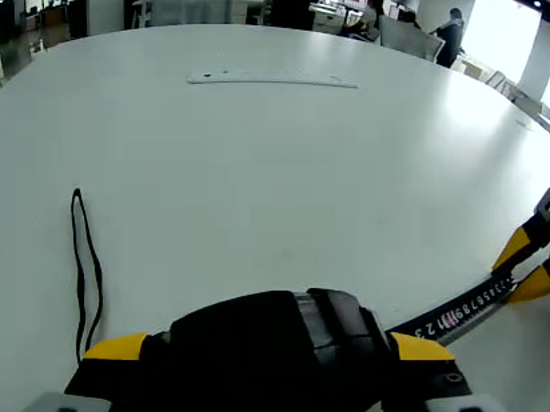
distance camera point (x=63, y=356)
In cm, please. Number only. 10.6
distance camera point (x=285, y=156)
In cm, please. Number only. 26.4
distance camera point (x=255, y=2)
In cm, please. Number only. 246.1
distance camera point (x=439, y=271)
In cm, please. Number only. 19.0
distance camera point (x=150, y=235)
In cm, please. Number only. 17.6
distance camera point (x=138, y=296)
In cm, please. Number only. 14.4
